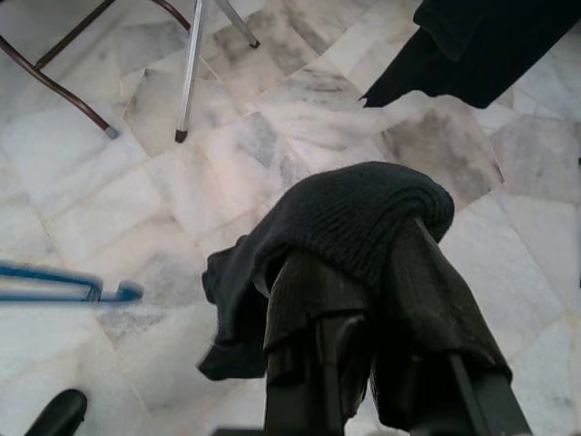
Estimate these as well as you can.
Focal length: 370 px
> Estimate the camera's range to point [150, 214].
1: 88.2 cm
2: 272.6 cm
3: 155.0 cm
1: 88.2 cm
> From where this photo was taken, how far away is point [97, 259]?
1: 37.7 cm
2: 82.4 cm
2: 82.4 cm
> Point [34, 173] is how far from the camera?
1: 62.1 cm
2: 196.4 cm
3: 133.8 cm
4: 91.2 cm
4: 91.2 cm
> Judging from the image, how far is point [83, 256] from point [34, 173]?
1: 59.3 cm
2: 5.7 cm
3: 12.4 cm
4: 27.1 cm
4: 27.1 cm
> Point [95, 55] closer than 230 cm to the lens?
1: No
2: Yes
2: Yes
> Depth estimate for point [273, 238], please.
1: 7.4 cm
2: 12.4 cm
1: 7.4 cm
